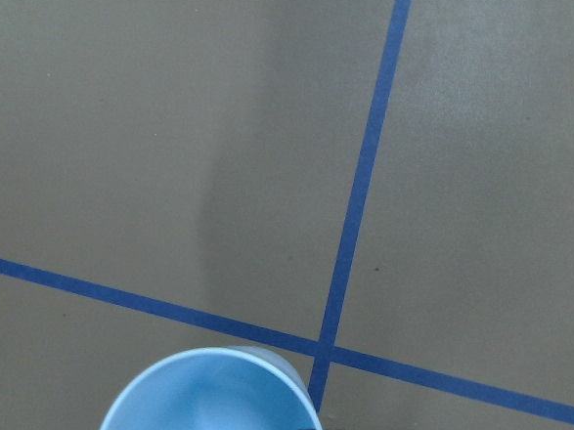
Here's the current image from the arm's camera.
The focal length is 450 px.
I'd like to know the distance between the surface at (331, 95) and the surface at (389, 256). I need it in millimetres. Approx. 111 millimetres.
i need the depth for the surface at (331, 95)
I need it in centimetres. Approx. 29 centimetres.
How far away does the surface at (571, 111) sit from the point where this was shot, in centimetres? Approx. 28 centimetres.
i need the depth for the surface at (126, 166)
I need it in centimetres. Approx. 31 centimetres.
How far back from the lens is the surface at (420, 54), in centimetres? Approx. 29 centimetres.
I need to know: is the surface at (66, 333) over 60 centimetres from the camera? Nope.
